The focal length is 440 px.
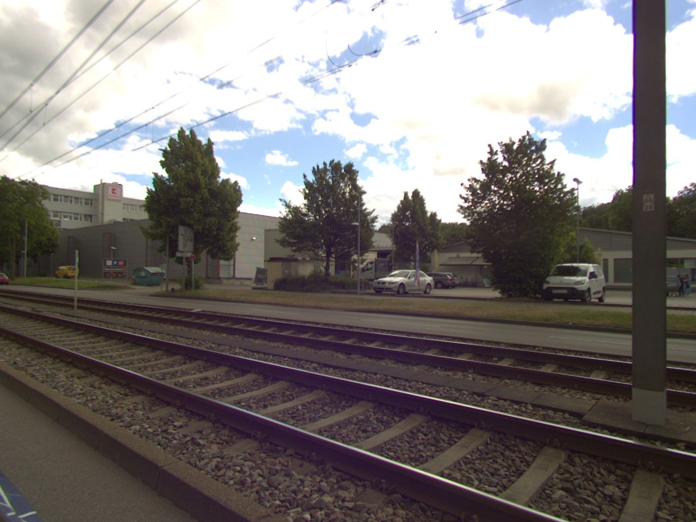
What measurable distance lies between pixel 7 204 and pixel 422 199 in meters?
56.0

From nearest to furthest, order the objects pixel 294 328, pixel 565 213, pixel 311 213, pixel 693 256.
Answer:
pixel 294 328, pixel 565 213, pixel 311 213, pixel 693 256

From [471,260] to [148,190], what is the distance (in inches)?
1266

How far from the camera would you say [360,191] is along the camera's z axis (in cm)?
2560

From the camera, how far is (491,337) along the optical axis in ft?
34.0

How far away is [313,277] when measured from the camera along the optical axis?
31.5m

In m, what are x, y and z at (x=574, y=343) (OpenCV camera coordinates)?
(4.79, 1.71, 9.40)

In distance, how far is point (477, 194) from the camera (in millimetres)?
21927

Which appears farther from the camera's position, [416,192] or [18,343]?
[416,192]

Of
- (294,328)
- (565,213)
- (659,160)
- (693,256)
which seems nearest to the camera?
(659,160)

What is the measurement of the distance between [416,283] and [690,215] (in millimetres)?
75243

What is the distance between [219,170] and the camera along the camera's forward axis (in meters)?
33.2

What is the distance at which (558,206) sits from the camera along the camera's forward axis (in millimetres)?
20448

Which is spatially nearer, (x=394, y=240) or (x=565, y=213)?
(x=565, y=213)

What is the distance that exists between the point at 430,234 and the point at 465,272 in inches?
234

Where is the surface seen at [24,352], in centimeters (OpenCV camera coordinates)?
(-551, 152, 736)

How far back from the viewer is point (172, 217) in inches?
1236

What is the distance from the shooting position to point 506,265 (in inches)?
851

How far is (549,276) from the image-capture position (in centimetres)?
2145

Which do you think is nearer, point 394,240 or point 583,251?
point 583,251

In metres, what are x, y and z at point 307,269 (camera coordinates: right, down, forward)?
(-3.30, 0.68, 35.02)

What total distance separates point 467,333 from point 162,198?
1004 inches

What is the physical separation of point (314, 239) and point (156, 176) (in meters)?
12.5
